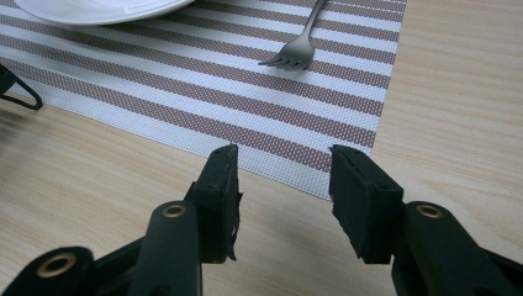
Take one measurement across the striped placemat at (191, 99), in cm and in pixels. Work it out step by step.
True span ≈ 23.6 cm
Edges: (43, 99), (384, 99)
Span in pixels = 384 - 43 = 341 px
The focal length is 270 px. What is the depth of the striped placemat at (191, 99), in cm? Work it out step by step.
Distance from the camera = focal length · true span / span in pixels = 270 · 23.6 / 341 = 18.7 cm
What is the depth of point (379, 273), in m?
0.120
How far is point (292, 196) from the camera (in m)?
0.140
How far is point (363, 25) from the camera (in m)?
0.201
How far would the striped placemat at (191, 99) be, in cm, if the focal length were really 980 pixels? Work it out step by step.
Distance from the camera = focal length · true span / span in pixels = 980 · 23.6 / 341 = 67.8 cm
